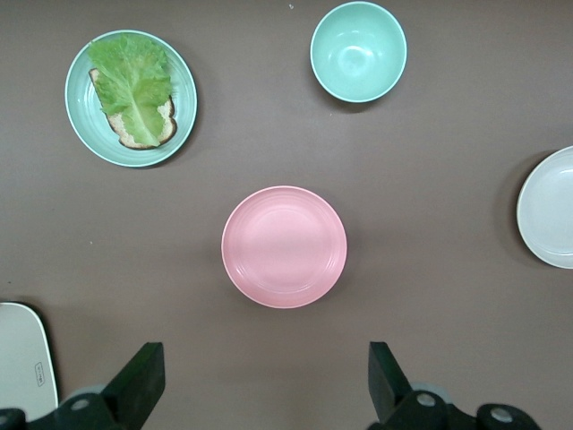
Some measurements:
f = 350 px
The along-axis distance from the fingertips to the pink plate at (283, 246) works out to 407mm.
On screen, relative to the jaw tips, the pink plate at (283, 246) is higher.
